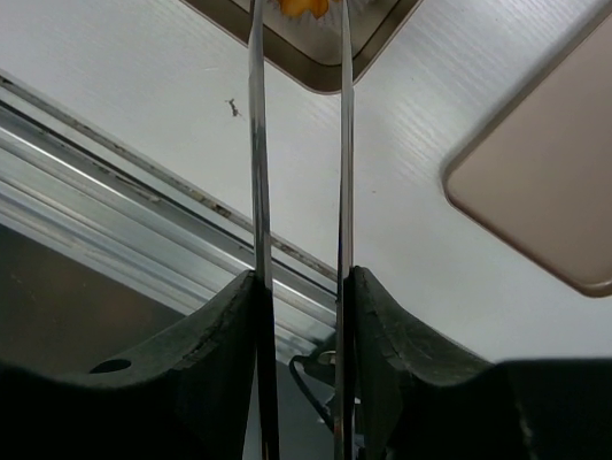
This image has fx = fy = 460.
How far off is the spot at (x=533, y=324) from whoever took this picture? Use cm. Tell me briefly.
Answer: The spot at (x=533, y=324) has a depth from the camera of 40.1cm.
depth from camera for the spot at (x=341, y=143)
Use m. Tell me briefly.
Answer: Relative to the camera, the spot at (x=341, y=143) sits at a depth of 0.307m.
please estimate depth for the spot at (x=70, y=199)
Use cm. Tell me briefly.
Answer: The camera is separated from the spot at (x=70, y=199) by 36.1cm.
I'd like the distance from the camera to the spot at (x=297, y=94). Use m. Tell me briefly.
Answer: In this image, the depth of the spot at (x=297, y=94) is roughly 0.295m.
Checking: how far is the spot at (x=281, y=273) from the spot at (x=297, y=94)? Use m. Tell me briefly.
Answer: The distance separating the spot at (x=281, y=273) and the spot at (x=297, y=94) is roughly 0.158m.
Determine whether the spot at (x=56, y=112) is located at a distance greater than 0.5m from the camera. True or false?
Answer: False.
